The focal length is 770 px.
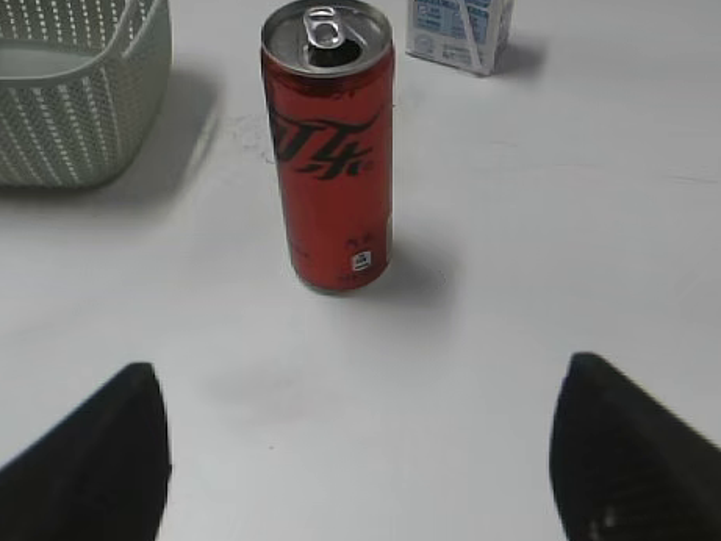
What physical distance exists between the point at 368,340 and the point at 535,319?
89 mm

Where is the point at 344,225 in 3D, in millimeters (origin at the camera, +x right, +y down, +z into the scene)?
(-8, -22, 386)

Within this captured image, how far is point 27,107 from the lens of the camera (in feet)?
1.354

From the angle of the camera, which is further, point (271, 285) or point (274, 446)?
point (271, 285)

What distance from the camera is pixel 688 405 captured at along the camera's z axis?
0.367 meters

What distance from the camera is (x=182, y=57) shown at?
57.5 centimetres

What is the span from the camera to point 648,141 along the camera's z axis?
0.486 meters

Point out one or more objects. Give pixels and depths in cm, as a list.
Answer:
- can (326, 147): 34.3 cm

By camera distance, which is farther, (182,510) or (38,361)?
(38,361)

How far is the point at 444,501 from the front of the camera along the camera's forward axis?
34.4 centimetres

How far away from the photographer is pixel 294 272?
1.423 feet

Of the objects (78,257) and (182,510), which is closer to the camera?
(182,510)

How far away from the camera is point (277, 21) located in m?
0.327

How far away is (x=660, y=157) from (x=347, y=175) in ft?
0.742

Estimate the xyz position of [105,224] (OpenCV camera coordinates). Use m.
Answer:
(-0.154, -0.028, 0.467)

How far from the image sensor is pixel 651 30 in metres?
0.562

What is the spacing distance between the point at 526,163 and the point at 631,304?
0.119 meters

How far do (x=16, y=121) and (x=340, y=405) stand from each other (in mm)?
235
